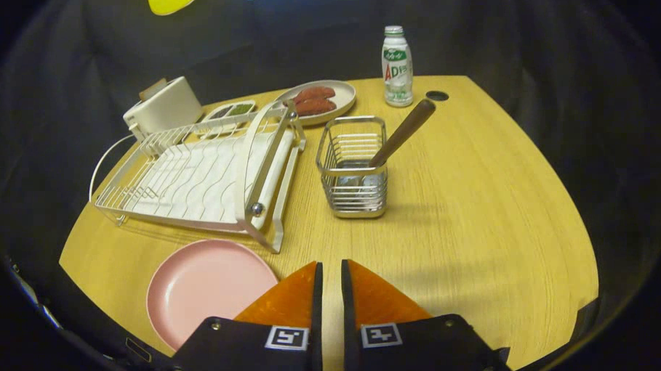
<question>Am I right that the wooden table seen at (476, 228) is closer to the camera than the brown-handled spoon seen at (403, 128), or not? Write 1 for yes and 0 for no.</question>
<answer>0</answer>
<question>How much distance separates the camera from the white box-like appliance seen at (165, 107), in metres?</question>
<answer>Looks like 0.493 metres.</answer>
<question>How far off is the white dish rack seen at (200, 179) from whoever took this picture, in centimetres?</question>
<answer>39.8 centimetres from the camera.</answer>
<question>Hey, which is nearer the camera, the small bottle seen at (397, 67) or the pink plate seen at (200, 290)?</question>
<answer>The pink plate.</answer>
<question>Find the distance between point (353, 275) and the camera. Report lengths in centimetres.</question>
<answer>Its depth is about 12.4 centimetres.</answer>
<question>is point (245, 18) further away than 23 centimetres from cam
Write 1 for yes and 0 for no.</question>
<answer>1</answer>
